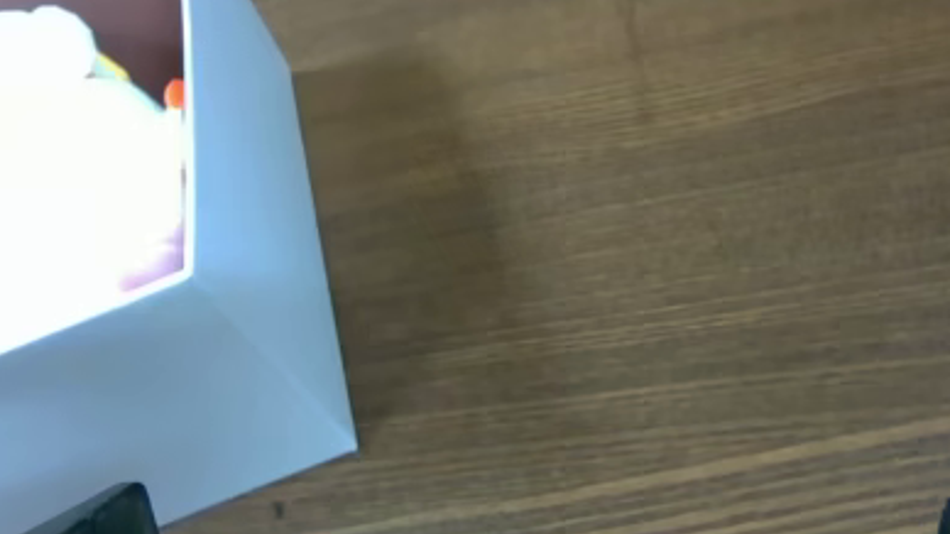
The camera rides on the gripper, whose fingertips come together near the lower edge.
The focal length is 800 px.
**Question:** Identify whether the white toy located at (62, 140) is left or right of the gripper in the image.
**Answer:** left

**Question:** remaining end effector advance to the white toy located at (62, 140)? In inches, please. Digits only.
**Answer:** 5.7

